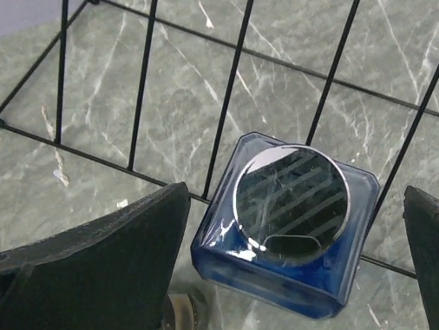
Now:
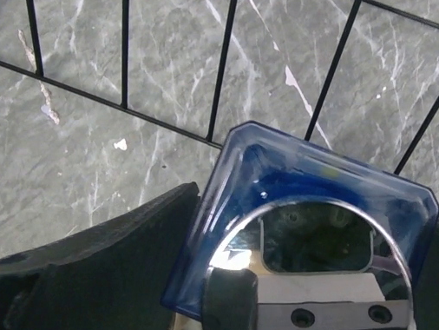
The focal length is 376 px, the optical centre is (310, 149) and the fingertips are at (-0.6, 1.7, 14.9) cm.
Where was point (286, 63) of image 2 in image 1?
[273, 133]
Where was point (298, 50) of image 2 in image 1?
[283, 123]
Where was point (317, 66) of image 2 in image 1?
[300, 135]
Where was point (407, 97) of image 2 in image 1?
[378, 161]
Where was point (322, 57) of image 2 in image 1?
[303, 128]
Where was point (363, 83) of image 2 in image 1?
[340, 150]
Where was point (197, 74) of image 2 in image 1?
[195, 142]
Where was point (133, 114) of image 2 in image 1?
[137, 176]
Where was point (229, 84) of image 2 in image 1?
[223, 151]
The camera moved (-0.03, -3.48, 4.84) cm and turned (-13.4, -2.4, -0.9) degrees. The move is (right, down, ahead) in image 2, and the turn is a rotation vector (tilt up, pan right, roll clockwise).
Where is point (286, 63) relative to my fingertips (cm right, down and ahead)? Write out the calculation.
Match in image 1: (273, 133)
Lens distortion: small
Without the rotation = (273, 133) rotated by (13.4, 2.4, 0.9) degrees = (289, 42)
Disparity in y = 42 - 63 = -21 px
Pixels from centre = 42 - 149 = -107 px
Depth = (focal length * move down - pixels from centre * move ahead) / disparity = (376 * (-3.48) - (-107) * 4.84) / (-21) = (-1308.48 - (-517.88)) / (-21) = -790.6 / (-21) = 37.6 cm
Right of the camera = (x - centre x) * depth / focal length = (286 - 310) * 37.6 / 376 = -2.4 cm
Down from the camera = (y - centre y) * depth / focal length = (63 - 149) * 37.6 / 376 = -8.6 cm
From the fingertips = (right, down, depth) - fingertips = (-2.4, -8.6, 37.6) - (-0.6, 1.7, 14.9) = (-1.8, -10.3, 22.7) cm
Would closing now pinch that exact spot? no
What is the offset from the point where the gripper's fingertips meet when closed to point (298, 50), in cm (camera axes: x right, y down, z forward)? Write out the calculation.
Match in image 1: (283, 123)
Lens distortion: small
Without the rotation = (283, 123) rotated by (13.4, 2.4, 0.9) degrees = (299, 31)
Disparity in y = 31 - 50 = -19 px
Pixels from centre = 31 - 149 = -118 px
Depth = (focal length * move down - pixels from centre * move ahead) / disparity = (376 * (-3.48) - (-118) * 4.84) / (-19) = (-1308.48 - (-571.12)) / (-19) = -737.36 / (-19) = 38.8 cm
Right of the camera = (x - centre x) * depth / focal length = (298 - 310) * 38.8 / 376 = -1.2 cm
Down from the camera = (y - centre y) * depth / focal length = (50 - 149) * 38.8 / 376 = -10.2 cm
From the fingertips = (right, down, depth) - fingertips = (-1.2, -10.2, 38.8) - (-0.6, 1.7, 14.9) = (-0.6, -11.9, 23.9) cm
Would closing now pinch that exact spot? no
